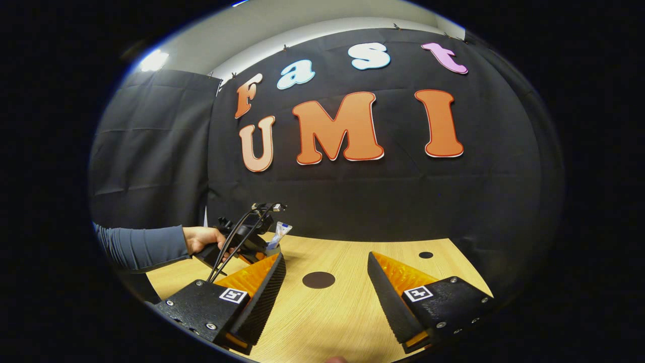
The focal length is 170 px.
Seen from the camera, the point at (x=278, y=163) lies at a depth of 72.8cm.
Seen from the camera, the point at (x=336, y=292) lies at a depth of 31.0cm.
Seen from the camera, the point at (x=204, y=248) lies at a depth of 24.4cm.
